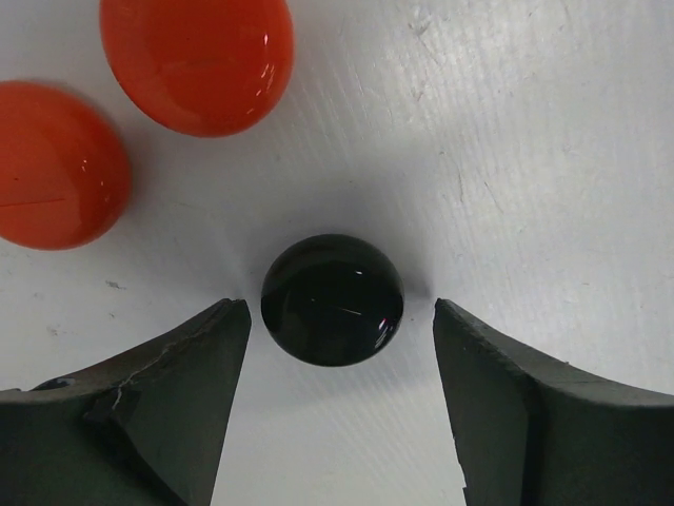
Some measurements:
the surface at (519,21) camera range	11.8cm
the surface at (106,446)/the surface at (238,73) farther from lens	the surface at (238,73)
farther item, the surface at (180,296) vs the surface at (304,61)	the surface at (180,296)
